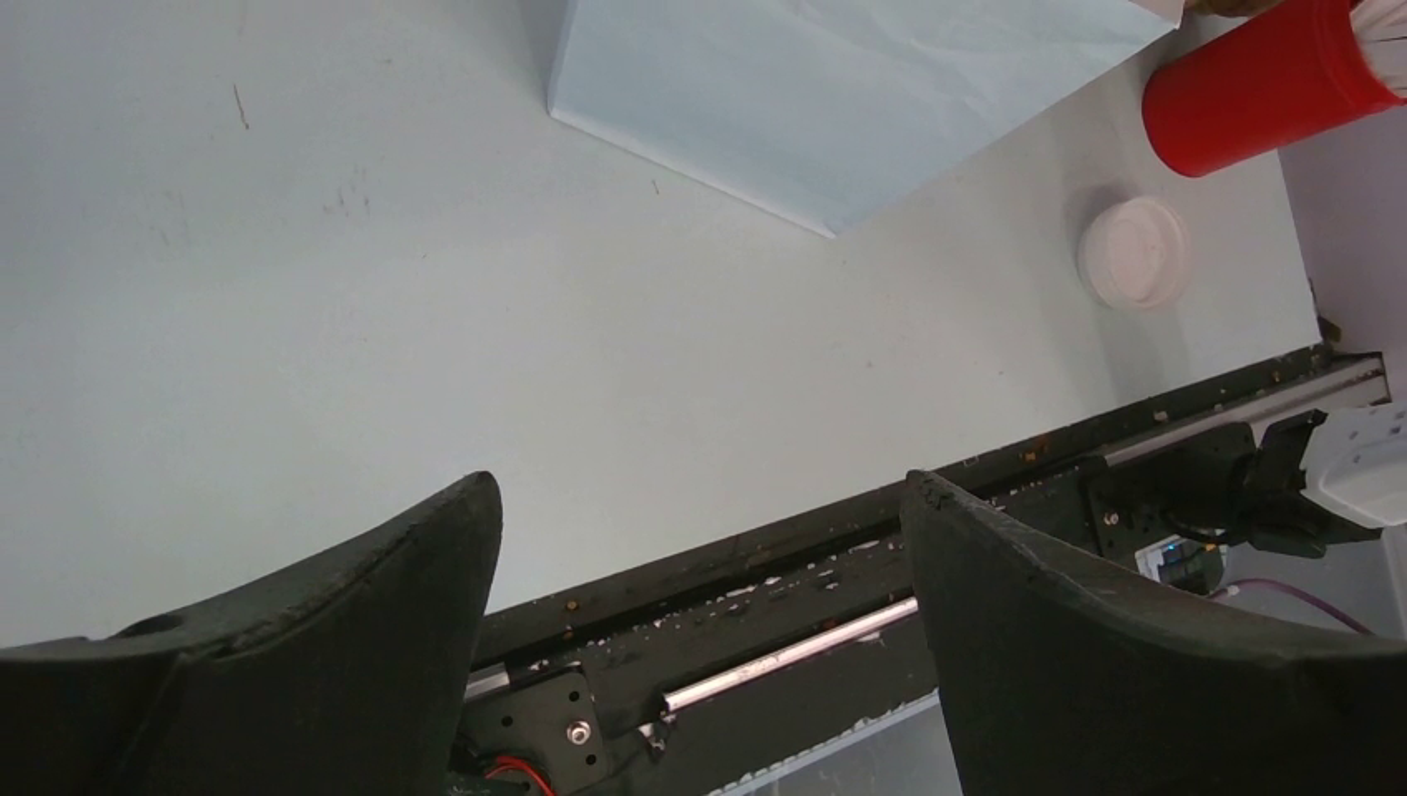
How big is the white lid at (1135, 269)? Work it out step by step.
Real size ≈ 8.8 cm
Edge pixels: (1135, 199), (1135, 309)
Size in pixels = 309 − 199 = 110 px
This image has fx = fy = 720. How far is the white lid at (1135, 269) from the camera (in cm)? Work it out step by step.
Distance = focal length × real size / size in pixels = 720 × 8.8 / 110 = 57.6 cm
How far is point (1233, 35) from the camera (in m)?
0.56
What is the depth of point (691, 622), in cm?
46.1
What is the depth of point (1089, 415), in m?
0.59
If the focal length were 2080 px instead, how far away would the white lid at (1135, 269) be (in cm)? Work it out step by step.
Distance = focal length × real size / size in pixels = 2080 × 8.8 / 110 = 166.4 cm
